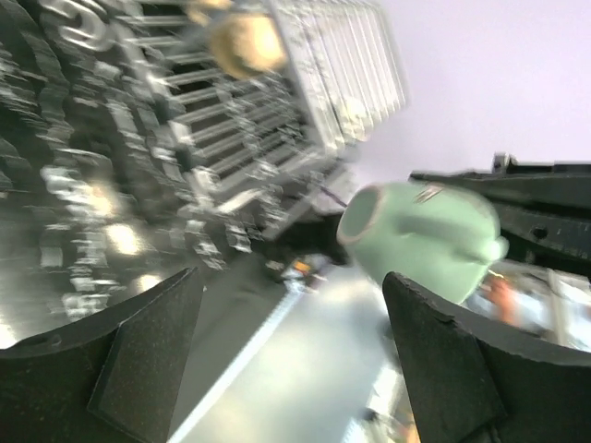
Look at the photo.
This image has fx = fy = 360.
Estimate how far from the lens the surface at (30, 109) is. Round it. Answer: About 34 centimeters
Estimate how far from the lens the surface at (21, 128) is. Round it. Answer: About 34 centimeters
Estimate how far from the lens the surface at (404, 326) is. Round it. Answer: About 12 centimeters
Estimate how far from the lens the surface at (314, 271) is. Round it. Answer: About 71 centimeters
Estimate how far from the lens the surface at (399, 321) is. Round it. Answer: About 13 centimeters
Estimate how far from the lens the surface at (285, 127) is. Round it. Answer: About 70 centimeters
